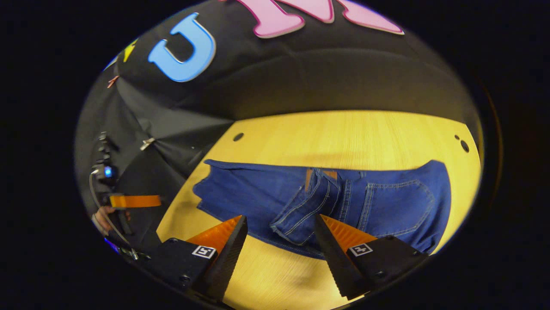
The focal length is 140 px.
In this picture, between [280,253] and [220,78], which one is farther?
[220,78]

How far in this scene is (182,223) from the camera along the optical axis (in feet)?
1.082

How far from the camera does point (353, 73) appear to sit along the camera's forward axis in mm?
242

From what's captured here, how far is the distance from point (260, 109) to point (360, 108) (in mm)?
367

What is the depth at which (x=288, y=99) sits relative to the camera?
0.423 metres

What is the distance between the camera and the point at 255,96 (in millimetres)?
439

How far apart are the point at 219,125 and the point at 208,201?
521 millimetres

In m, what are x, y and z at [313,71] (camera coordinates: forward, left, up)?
(0.285, -0.098, 0.259)

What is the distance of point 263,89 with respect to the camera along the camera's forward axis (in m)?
0.398

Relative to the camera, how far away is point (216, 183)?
0.377m

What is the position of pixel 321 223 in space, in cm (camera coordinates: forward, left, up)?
(11.9, -4.6, -7.4)

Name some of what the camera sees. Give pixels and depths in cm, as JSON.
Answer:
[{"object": "jeans", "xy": [386, 203], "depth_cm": 15.3}]

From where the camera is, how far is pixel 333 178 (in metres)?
0.231

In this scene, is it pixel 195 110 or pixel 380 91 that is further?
pixel 195 110

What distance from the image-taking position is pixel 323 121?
401 mm

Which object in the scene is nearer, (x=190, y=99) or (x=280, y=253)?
(x=280, y=253)

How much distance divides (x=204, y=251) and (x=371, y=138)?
0.388 meters

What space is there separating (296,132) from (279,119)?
0.448 ft
